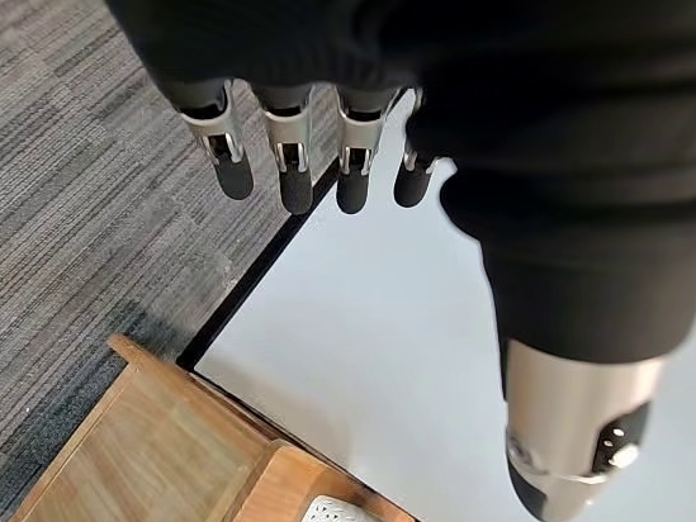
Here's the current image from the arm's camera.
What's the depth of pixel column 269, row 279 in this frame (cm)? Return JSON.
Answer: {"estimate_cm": 79.3}
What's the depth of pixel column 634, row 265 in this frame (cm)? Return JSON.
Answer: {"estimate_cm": 5.9}
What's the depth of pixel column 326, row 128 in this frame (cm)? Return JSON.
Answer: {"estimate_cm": 93.3}
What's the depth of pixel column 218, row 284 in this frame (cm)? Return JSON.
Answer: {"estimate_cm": 78.6}
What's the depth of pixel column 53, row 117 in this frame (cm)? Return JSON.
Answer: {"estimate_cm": 57.9}
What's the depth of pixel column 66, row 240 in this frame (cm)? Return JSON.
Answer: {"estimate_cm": 60.3}
